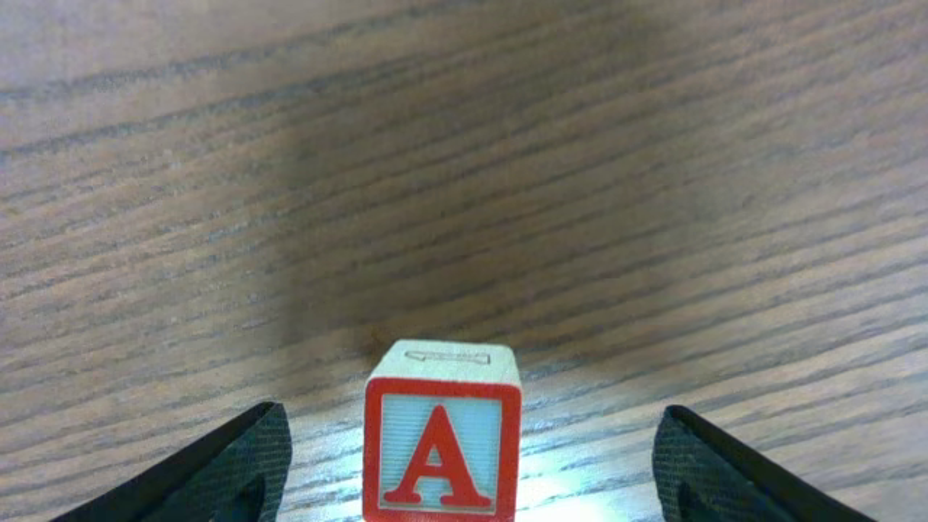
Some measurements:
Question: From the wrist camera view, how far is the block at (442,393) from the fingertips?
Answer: 0.4 in from the fingertips.

